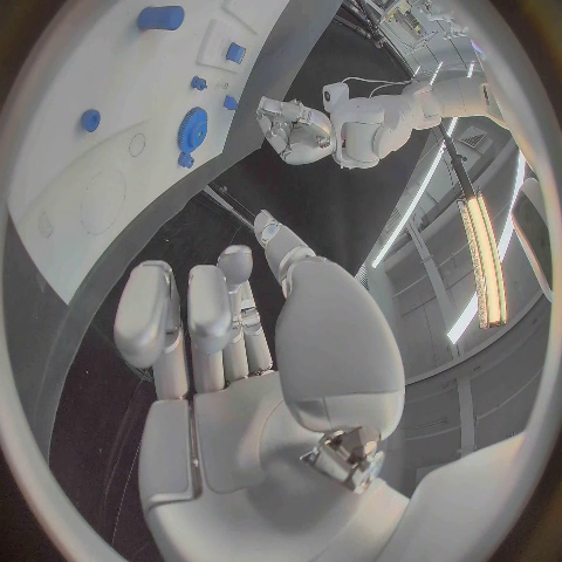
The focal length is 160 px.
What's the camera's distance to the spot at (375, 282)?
201.9 centimetres
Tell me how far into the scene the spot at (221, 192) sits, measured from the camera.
92.3 centimetres
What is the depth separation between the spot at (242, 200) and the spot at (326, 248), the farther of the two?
19.2 centimetres
